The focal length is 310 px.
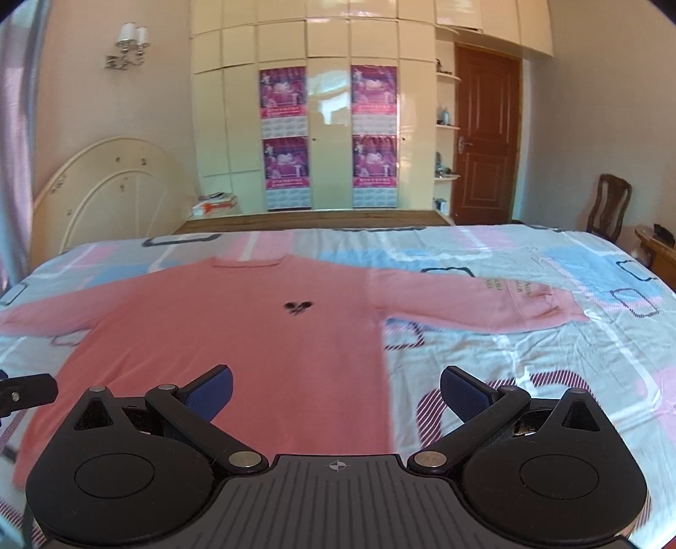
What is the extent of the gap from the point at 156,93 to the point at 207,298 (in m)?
1.967

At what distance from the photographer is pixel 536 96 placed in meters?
2.332

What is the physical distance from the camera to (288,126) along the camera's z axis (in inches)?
89.33

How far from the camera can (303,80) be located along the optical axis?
2.072m

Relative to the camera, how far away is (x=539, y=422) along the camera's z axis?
7.4 centimetres

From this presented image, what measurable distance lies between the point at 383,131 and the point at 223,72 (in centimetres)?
143.0

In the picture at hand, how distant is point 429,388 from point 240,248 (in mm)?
531

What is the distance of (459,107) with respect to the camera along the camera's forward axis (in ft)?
8.421

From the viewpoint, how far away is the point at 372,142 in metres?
2.372

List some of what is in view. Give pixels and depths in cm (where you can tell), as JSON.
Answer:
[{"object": "wooden chair", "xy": [609, 207]}, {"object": "brown door", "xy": [486, 139], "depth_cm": 274.0}]

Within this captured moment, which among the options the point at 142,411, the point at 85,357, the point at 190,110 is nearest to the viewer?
the point at 142,411

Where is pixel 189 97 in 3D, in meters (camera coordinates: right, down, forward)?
(-1.231, -1.604, 1.995)

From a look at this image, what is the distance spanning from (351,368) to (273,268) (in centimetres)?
29.9

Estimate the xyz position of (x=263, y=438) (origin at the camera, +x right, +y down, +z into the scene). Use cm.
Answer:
(-7.7, 14.5, 28.6)

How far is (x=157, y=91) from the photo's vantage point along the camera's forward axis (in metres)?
1.529

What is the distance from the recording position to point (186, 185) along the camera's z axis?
2118mm

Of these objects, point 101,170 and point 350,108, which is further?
point 350,108

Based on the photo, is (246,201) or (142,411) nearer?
(142,411)
